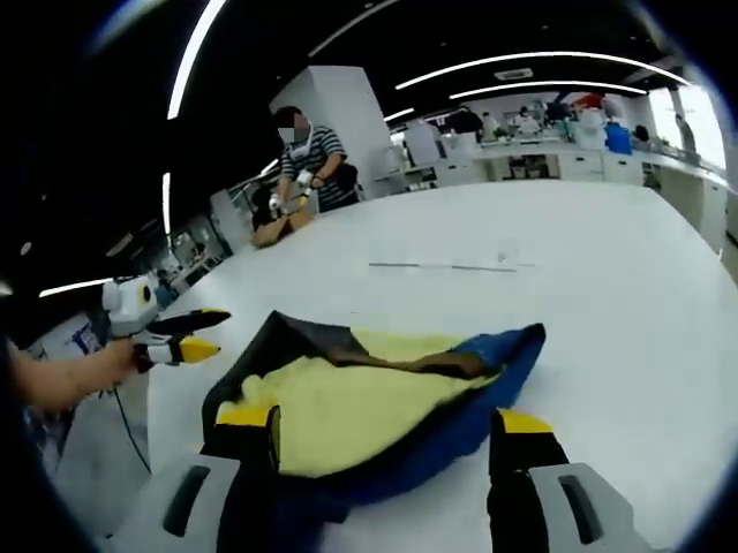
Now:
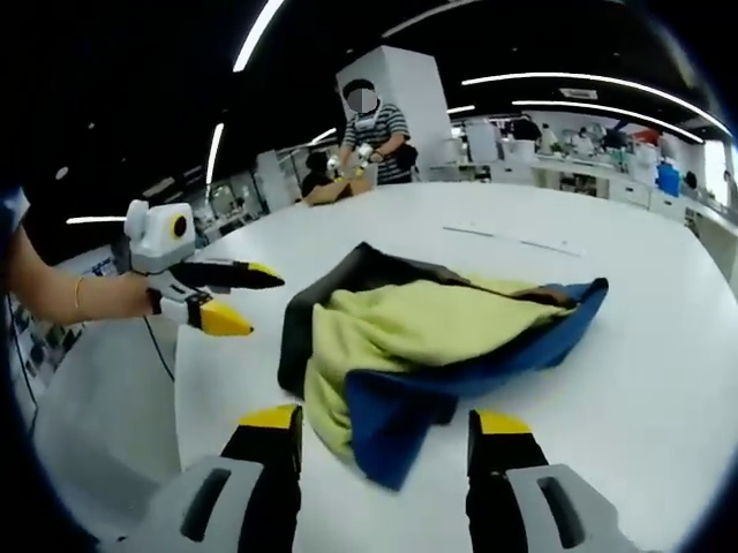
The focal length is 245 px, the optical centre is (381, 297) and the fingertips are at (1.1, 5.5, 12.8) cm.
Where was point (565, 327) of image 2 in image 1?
[489, 397]
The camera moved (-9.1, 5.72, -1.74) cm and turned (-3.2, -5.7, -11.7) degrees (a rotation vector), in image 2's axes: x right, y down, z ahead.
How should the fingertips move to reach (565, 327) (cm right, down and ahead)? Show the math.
Match in image 1: (489, 397)
Lens distortion: too large to triangulate
Depth by eye: about 17.2 cm
Right of the camera: about 16.4 cm
Down from the camera: about 2.7 cm
From the fingertips = (right, down, depth) - fingertips = (16.4, 2.7, 17.2) - (1.1, 5.5, 12.8) = (15.3, -2.8, 4.4) cm
Between the fingers? no
